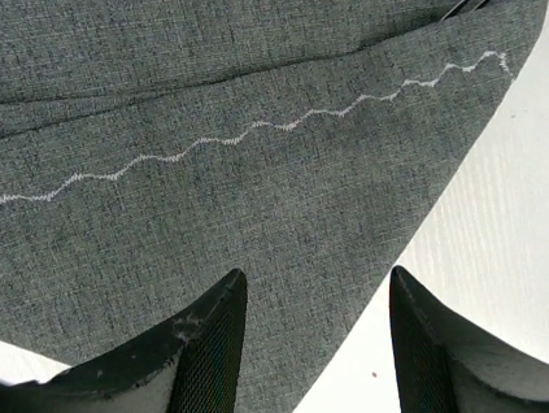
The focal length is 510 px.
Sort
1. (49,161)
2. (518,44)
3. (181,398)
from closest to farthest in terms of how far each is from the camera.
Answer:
(181,398), (49,161), (518,44)

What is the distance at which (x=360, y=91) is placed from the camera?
20.7 centimetres

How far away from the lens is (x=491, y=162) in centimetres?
24.3

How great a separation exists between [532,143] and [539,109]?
0.017 metres

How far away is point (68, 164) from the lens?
0.606ft

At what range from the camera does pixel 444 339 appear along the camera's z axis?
0.090 metres

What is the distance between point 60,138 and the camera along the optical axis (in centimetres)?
18.3

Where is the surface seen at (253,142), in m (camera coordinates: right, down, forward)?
(-0.008, -0.025, 0.201)

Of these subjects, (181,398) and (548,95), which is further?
(548,95)

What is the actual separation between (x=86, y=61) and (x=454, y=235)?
0.180m

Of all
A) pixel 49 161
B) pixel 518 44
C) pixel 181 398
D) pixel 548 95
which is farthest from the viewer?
pixel 548 95

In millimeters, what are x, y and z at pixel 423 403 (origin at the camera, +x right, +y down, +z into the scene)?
(29, 38, 95)

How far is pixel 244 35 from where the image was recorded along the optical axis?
19.8 centimetres

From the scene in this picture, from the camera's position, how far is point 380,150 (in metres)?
0.208

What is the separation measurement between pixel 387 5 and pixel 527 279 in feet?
0.538

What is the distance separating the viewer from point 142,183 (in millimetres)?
195

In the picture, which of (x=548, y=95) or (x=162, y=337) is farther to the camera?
(x=548, y=95)

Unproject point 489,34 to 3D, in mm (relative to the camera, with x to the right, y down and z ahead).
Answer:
(88, -70, 201)

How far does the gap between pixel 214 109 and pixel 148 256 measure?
2.44 inches

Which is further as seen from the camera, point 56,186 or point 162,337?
point 56,186

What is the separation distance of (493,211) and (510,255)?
1.13 inches

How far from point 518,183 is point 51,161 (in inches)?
8.39

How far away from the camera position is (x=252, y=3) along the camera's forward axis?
0.642ft
